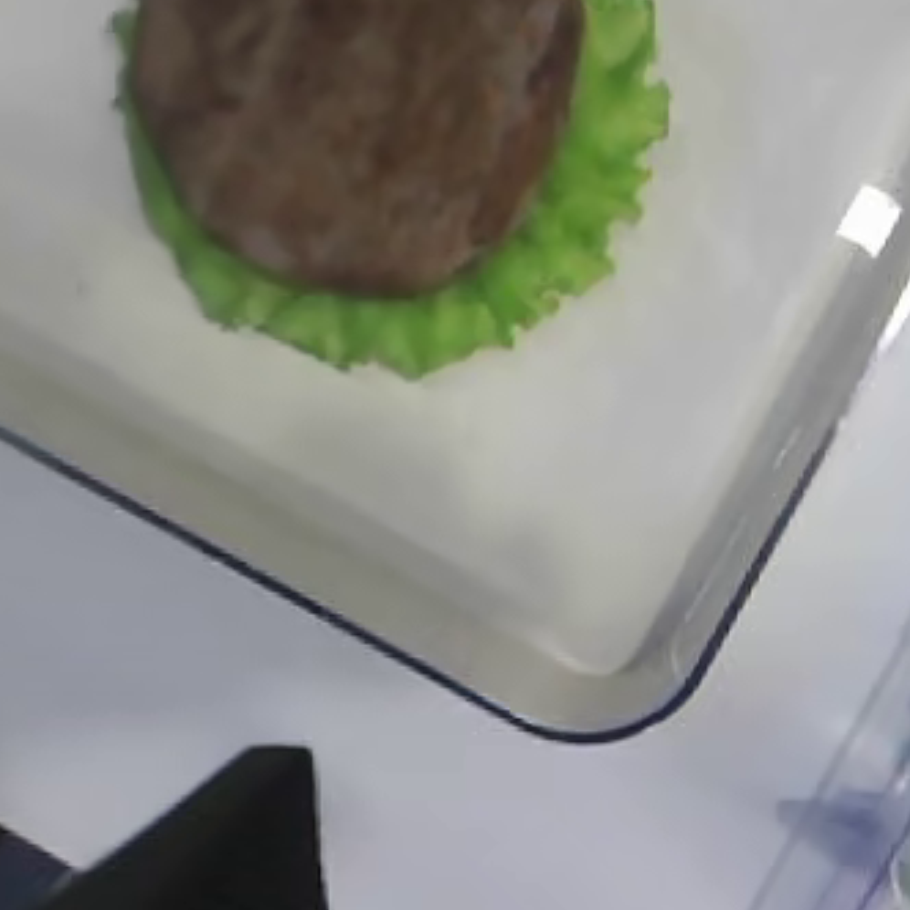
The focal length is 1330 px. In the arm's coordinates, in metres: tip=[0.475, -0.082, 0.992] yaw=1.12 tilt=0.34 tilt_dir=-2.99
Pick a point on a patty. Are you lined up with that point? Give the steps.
Patty: pixel (352, 89)
Spot straight below the gripper: (801, 575)
Gap right in the image ≈ -0.085 m
Gap up in the image ≈ 0.099 m
Image right, in the arm's axes = (cos(yaw), sin(yaw)) = (cos(1.12), sin(1.12)) = (0.436, 0.900)
Image up, in the arm's axes = (-sin(yaw), cos(yaw)) = (-0.900, 0.436)
Move = gap right * image right + gap up * image up = -0.085 * (0.436, 0.900) + 0.099 * (-0.900, 0.436) = (-0.126, -0.033) m
Target = tip + move = (0.475, -0.082) + (-0.126, -0.033) = (0.349, -0.115) m
Length of the move = sqrt((-0.126)^2 + (-0.033)^2) = 0.130 m
Lined up (within 0.02 m)? 0.130 >= 0.02, so no
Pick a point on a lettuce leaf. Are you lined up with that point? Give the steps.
Lettuce leaf: pixel (552, 259)
Spot straight below the gripper: (801, 575)
Gap right in the image ≈ -0.051 m
Gap up in the image ≈ 0.068 m
Image right, in the arm's axes = (cos(yaw), sin(yaw)) = (cos(1.12), sin(1.12)) = (0.436, 0.900)
Image up, in the arm's axes = (-sin(yaw), cos(yaw)) = (-0.900, 0.436)
Move = gap right * image right + gap up * image up = -0.051 * (0.436, 0.900) + 0.068 * (-0.900, 0.436) = (-0.083, -0.016) m
Target = tip + move = (0.475, -0.082) + (-0.083, -0.016) = (0.392, -0.098) m
Length of the move = sqrt((-0.083)^2 + (-0.016)^2) = 0.085 m
Lined up (within 0.02 m)? 0.085 >= 0.02, so no
